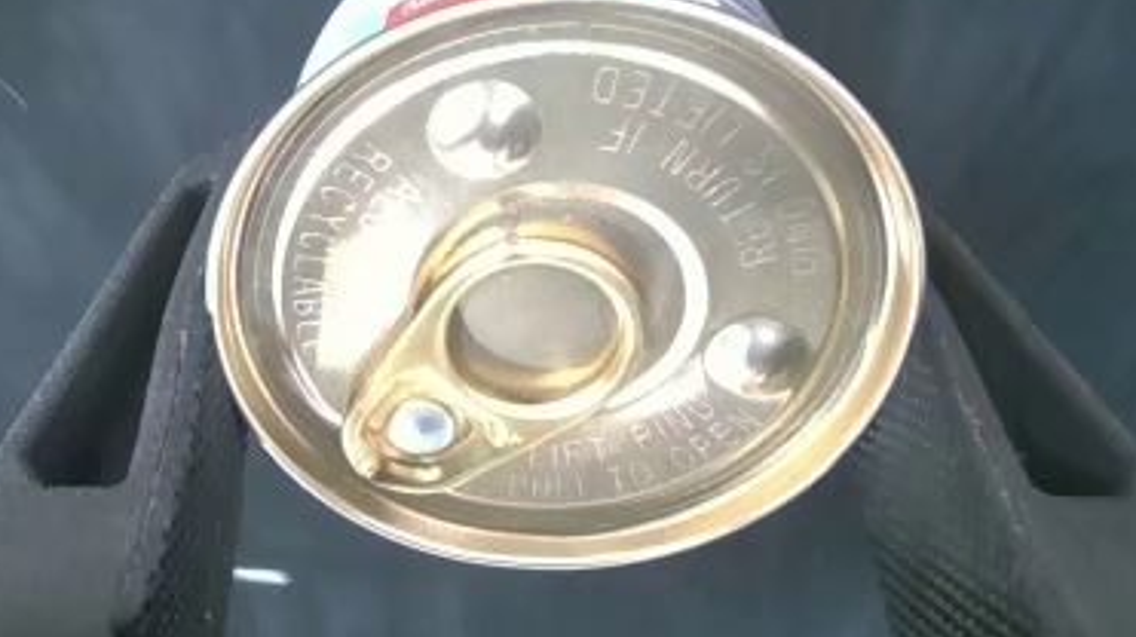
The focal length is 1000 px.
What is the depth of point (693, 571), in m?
0.23
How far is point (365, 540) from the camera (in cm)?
23.0
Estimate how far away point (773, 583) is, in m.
0.23
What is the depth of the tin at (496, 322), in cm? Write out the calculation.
True size ≈ 6.4 cm
Edges: (322, 497), (779, 40)
Size in pixels = sqrt((779 - 322)^2 + (497 - 40)^2) = 646 px
Distance = focal length * true size / size in pixels = 1000 * 6.4 / 646 = 9.9 cm
